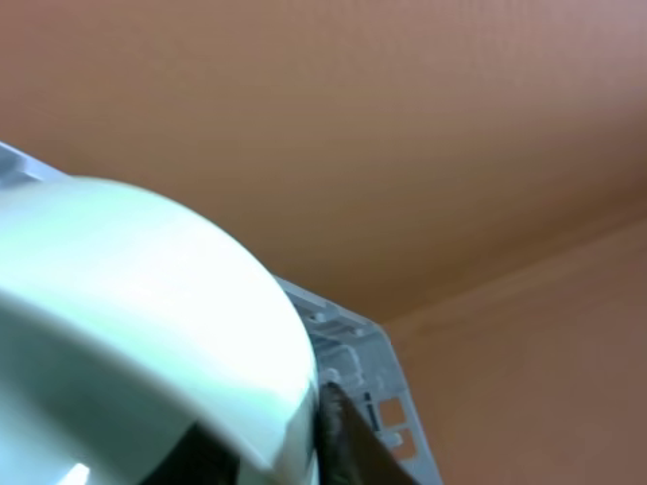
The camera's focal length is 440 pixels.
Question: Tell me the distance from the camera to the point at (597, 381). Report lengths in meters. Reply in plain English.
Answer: The estimated depth of the point at (597, 381) from the camera is 0.518 metres.

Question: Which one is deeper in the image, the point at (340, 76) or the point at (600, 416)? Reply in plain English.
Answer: Of the two, the point at (600, 416) and the point at (340, 76), the farther is the point at (600, 416).

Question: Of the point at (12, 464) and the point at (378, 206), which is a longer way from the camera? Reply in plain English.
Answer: Comparing how far the point at (12, 464) and the point at (378, 206) are from the camera, the farther is the point at (378, 206).

